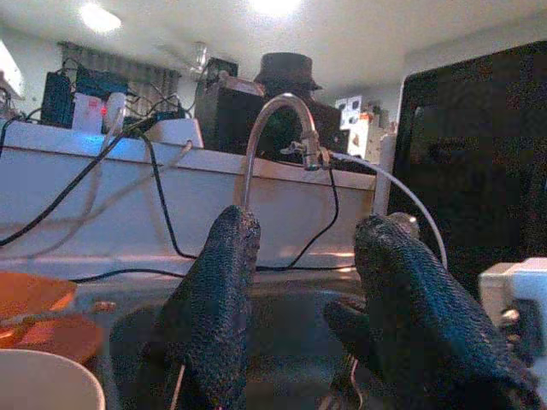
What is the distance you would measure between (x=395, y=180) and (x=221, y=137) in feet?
1.18

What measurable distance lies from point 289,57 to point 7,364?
764 millimetres

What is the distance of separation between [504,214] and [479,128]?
146mm

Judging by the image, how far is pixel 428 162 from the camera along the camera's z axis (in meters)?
0.64

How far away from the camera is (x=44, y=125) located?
0.47 meters

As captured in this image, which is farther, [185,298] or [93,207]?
[93,207]

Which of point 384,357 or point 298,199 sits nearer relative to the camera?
point 384,357

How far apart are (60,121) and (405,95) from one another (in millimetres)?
620

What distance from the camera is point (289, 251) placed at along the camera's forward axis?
0.74 metres

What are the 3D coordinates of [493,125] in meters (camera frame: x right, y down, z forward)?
(0.343, -0.130, 0.543)

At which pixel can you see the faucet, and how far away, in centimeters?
(309, 152), 45.9 centimeters

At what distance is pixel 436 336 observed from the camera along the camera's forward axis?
2.37 inches

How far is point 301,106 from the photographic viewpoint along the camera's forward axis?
483 millimetres

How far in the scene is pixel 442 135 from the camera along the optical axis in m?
0.62

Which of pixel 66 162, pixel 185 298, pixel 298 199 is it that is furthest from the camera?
pixel 298 199

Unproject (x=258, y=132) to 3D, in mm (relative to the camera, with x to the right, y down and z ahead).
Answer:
(-31, -123, 575)

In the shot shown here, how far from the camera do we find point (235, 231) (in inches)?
3.43

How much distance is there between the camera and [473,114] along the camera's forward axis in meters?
0.57
